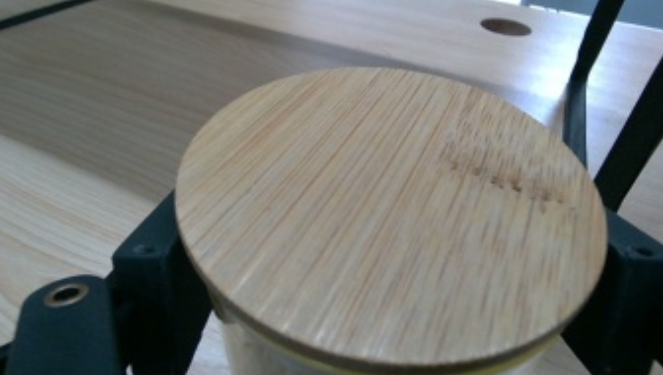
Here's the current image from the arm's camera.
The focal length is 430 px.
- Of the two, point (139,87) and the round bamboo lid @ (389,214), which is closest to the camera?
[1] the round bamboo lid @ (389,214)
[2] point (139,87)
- 1
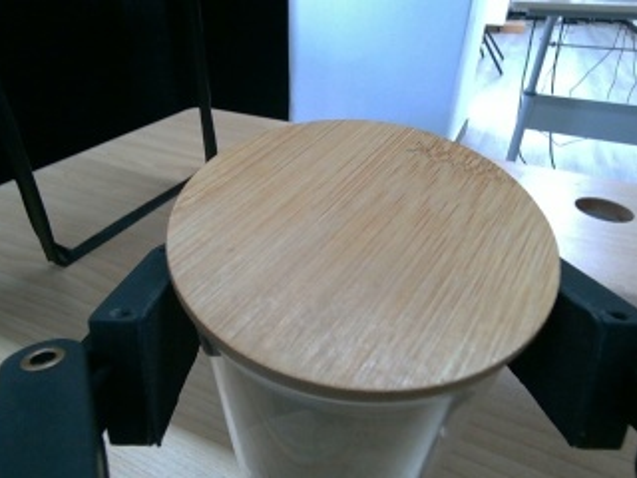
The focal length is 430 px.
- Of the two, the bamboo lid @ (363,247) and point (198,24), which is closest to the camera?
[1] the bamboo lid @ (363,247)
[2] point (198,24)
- 1
